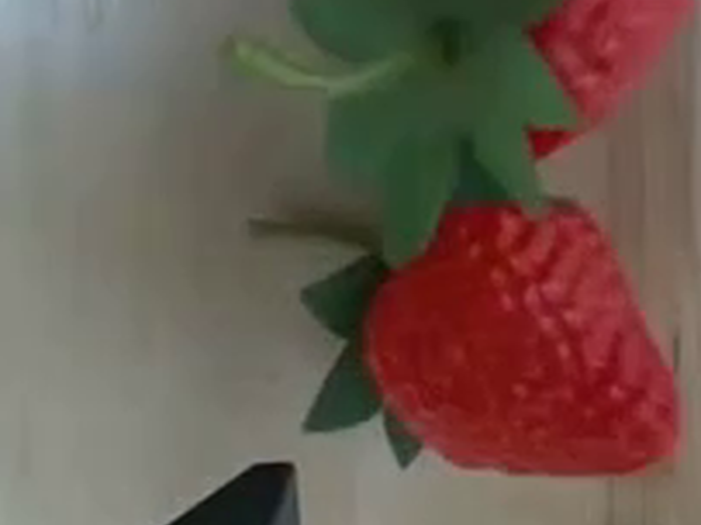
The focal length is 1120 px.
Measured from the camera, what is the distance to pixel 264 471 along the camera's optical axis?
10.5 centimetres

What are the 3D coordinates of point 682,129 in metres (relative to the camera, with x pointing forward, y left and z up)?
(0.140, -0.042, 0.017)

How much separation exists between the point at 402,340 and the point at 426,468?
0.033 meters

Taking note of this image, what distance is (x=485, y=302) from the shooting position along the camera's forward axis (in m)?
0.117

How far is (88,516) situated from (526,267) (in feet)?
0.226

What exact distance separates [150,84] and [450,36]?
38mm

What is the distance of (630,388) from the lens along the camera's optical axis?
0.115m

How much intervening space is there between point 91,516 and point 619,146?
8.2 centimetres

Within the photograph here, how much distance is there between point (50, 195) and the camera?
136mm

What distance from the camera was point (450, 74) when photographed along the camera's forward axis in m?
0.114

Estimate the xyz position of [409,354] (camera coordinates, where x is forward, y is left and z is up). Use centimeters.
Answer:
(12.2, -0.7, -1.0)

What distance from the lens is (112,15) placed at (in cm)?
13.1

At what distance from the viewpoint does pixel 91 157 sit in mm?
135

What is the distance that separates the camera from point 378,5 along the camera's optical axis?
0.117m

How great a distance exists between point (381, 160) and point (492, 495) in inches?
2.17

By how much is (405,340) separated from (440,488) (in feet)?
0.118

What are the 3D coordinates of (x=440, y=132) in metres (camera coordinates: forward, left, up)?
(0.116, -0.009, 0.013)

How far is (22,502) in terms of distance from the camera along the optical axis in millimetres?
146
